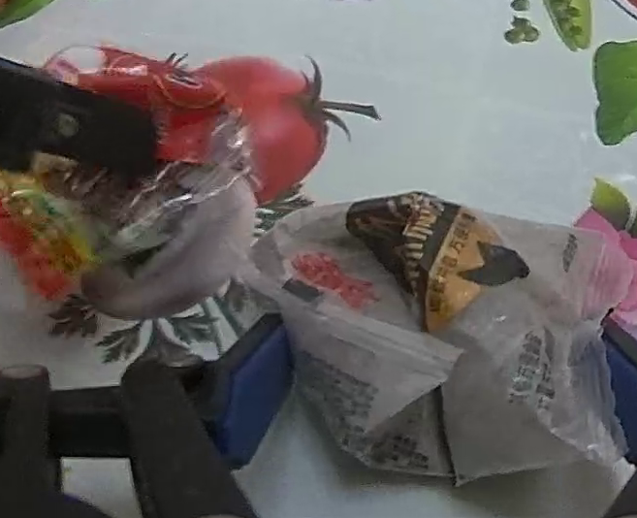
[request] What depth would a depth sensor at the camera report for the point at (x=499, y=383) (centimeters)? Roughly is fine. Digits only.
[reply] 11
[request] Looking at this photo, what's the depth of the point at (x=302, y=80) (centimeters)? Roughly is fine. Digits only.
[reply] 24
[request] Tell me the distance from the camera to the point at (x=488, y=178). Report lengths in centimeters. Roughly is fine. Digits only.
[reply] 20
[request] How distant is the point at (x=94, y=234) from the point at (x=488, y=178) (centimeters)? Roughly is fine. Digits only.
[reply] 11
